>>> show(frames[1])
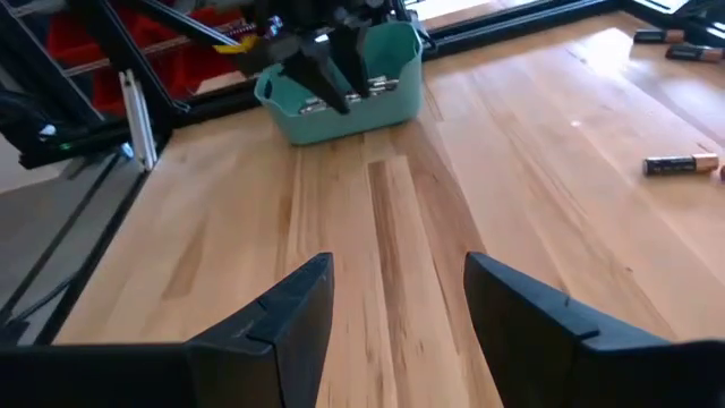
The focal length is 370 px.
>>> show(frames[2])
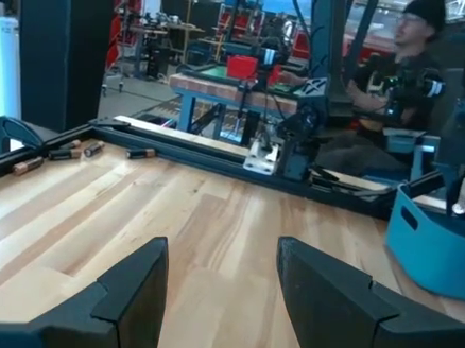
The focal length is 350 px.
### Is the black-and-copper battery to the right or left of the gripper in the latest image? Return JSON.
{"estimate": "left"}

